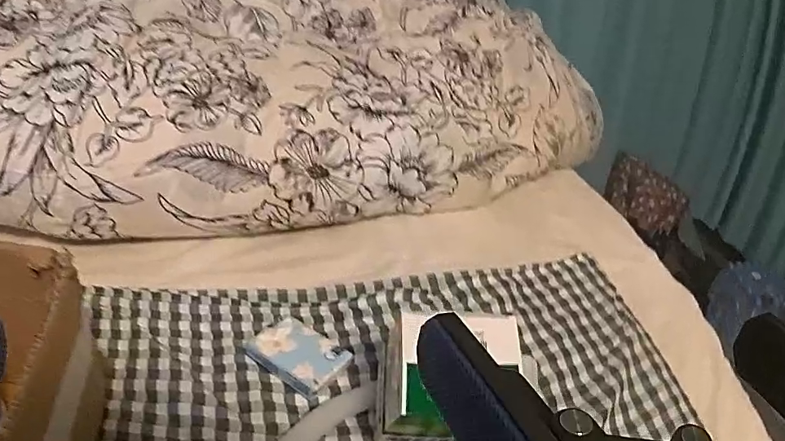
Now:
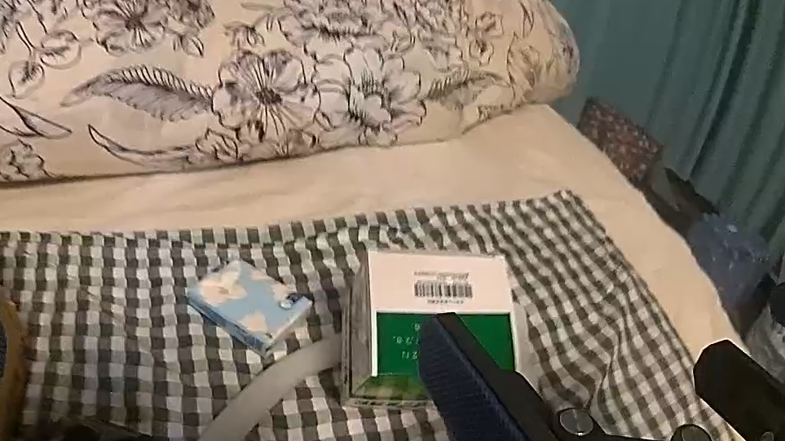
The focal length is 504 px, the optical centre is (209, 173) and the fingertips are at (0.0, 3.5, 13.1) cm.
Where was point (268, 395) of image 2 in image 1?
[313, 432]
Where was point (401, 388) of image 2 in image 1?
[426, 426]
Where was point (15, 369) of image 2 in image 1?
[97, 407]
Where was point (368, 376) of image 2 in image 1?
[398, 415]
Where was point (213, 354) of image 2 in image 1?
[268, 397]
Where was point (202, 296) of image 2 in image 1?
[258, 348]
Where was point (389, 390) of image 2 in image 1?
[415, 428]
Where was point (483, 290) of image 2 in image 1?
[497, 346]
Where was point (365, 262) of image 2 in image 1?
[399, 321]
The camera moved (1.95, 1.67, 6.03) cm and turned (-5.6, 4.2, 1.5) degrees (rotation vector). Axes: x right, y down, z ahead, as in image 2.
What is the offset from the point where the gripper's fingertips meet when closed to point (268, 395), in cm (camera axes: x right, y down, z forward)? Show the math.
Same point in image 1: (313, 432)
Lens distortion: too large to triangulate
Depth ≈ 29.7 cm
Right of the camera ≈ 3.7 cm
Down from the camera ≈ 14.1 cm
From the fingertips = (right, down, depth) - fingertips = (3.7, 14.1, 29.7) - (0.0, 3.5, 13.1) = (3.7, 10.6, 16.6) cm
Would closing now pinch that exact spot? no
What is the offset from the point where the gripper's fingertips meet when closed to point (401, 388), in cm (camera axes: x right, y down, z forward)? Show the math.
Same point in image 1: (426, 426)
Lens distortion: too large to triangulate
Depth ≈ 24.6 cm
Right of the camera ≈ 10.6 cm
Down from the camera ≈ 11.9 cm
From the fingertips = (right, down, depth) - fingertips = (10.6, 11.9, 24.6) - (0.0, 3.5, 13.1) = (10.6, 8.4, 11.5) cm
Would closing now pinch that exact spot? no
